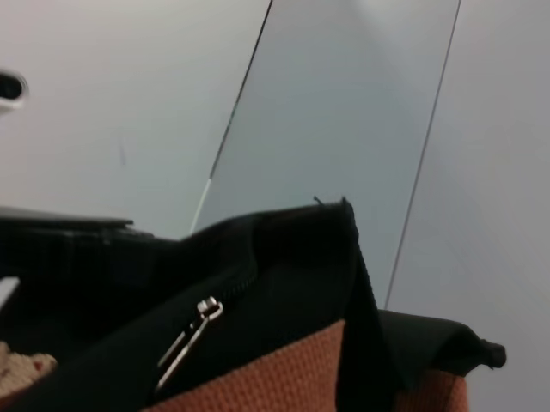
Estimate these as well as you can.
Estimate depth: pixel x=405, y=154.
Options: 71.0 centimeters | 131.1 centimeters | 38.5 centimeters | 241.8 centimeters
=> 71.0 centimeters
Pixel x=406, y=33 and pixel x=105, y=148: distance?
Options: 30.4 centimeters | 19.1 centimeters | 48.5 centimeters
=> 48.5 centimeters
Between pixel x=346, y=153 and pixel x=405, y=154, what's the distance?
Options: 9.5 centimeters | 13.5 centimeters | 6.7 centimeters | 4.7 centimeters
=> 9.5 centimeters
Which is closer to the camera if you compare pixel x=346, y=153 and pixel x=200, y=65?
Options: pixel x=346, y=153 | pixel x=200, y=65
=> pixel x=346, y=153
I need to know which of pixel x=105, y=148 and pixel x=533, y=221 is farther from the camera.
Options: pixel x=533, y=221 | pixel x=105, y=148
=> pixel x=105, y=148
